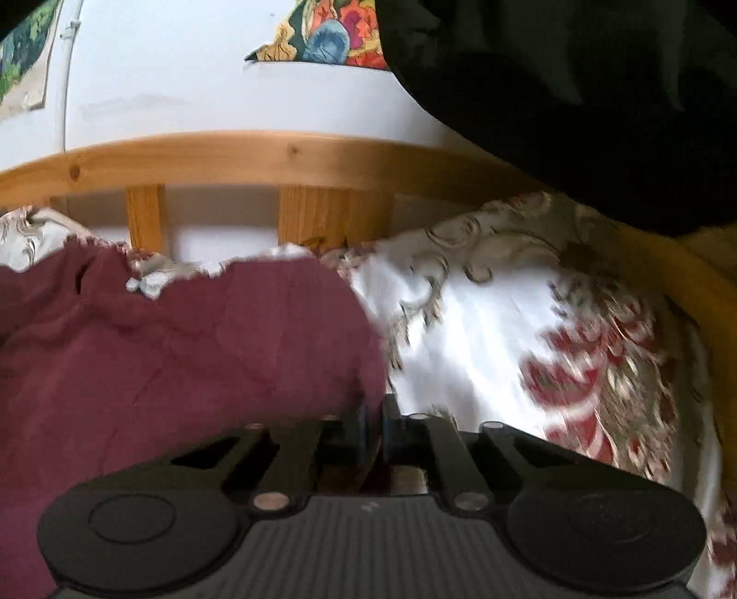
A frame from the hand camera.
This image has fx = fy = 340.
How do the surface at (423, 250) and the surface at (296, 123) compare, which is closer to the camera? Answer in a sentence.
The surface at (423, 250) is in front.
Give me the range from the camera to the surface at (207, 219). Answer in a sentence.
It's 35.8 cm away.
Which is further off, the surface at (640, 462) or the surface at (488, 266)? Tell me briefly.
Farther: the surface at (488, 266)
